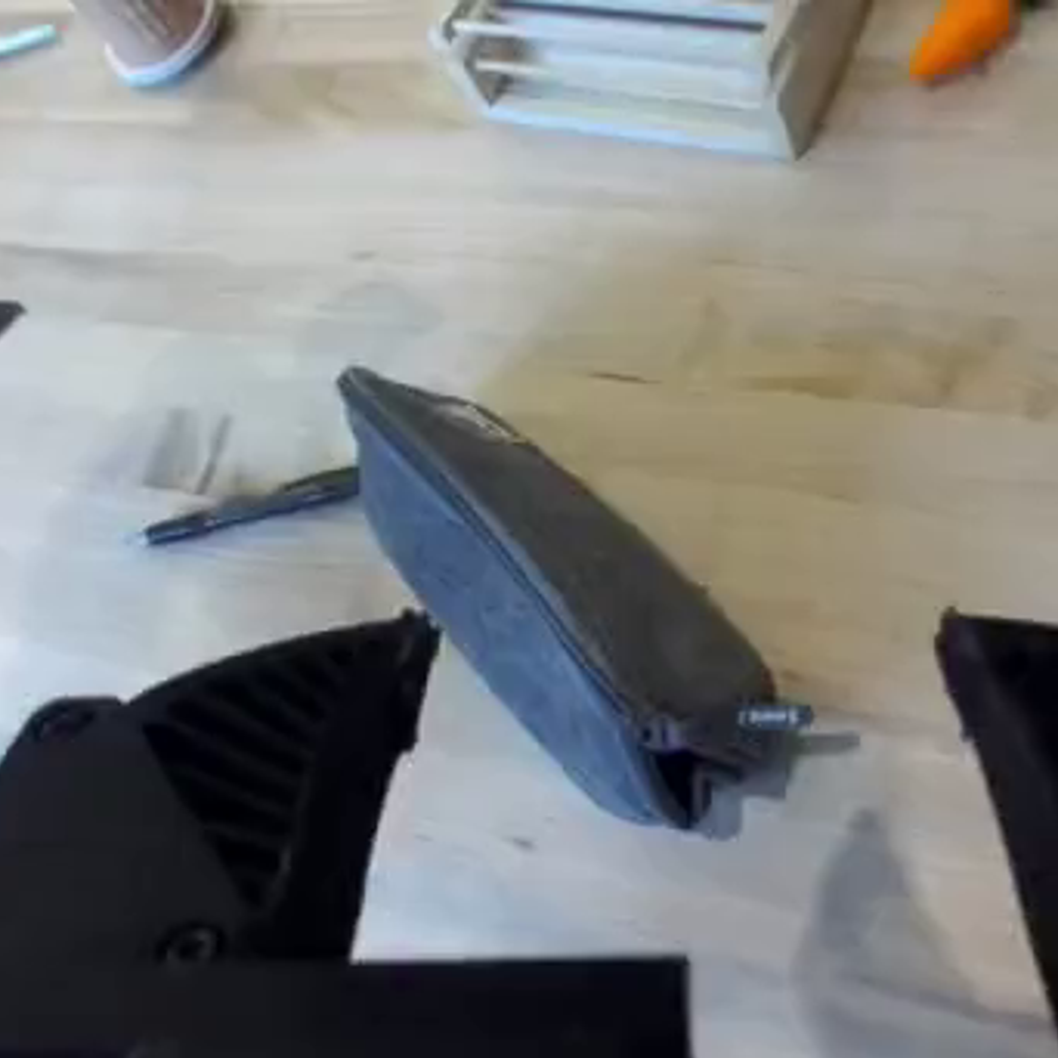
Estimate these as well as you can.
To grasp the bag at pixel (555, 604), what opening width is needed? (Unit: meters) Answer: 0.087 meters
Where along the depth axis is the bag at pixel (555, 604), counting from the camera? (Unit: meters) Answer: 0.393 meters
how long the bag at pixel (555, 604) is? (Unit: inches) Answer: 9.1 inches
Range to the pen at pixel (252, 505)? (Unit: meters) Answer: 0.564 meters
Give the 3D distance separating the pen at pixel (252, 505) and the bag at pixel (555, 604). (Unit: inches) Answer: 9.6 inches
